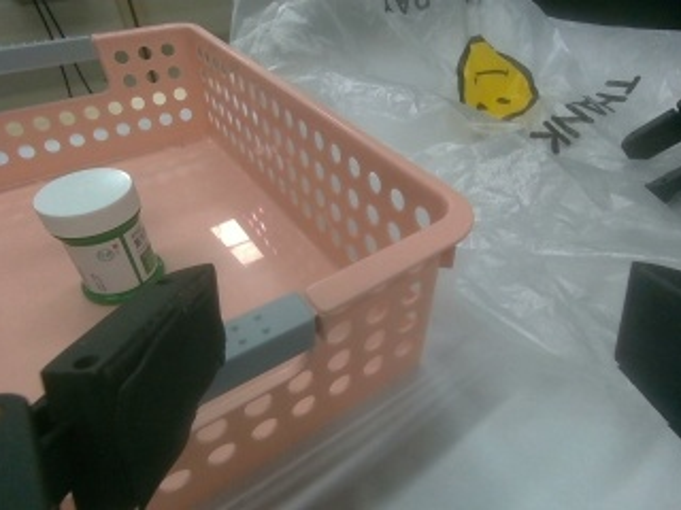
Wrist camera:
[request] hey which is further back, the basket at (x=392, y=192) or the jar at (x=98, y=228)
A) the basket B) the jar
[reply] B
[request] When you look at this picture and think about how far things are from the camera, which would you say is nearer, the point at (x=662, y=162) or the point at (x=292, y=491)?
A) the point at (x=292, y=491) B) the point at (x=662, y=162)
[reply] A
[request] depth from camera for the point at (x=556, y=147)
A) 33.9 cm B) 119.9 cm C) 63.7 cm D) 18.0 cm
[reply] A
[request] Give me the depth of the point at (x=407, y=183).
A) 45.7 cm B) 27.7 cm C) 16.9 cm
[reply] C
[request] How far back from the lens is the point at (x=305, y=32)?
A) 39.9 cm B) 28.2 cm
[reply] A
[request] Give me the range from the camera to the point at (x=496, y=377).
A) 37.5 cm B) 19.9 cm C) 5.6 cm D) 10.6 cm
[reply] B
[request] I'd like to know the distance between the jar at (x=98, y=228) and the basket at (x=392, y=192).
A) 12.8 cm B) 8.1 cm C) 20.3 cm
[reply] A
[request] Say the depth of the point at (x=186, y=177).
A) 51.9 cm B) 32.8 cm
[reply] B
